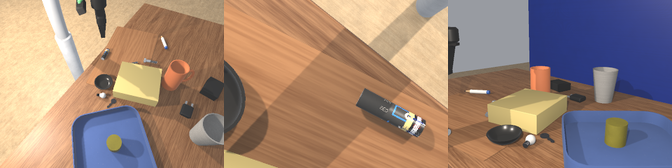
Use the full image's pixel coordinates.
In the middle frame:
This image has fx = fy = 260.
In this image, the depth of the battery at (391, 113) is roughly 0.22 m.
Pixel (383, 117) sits 0.23 m from the camera.
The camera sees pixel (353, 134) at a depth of 0.25 m.
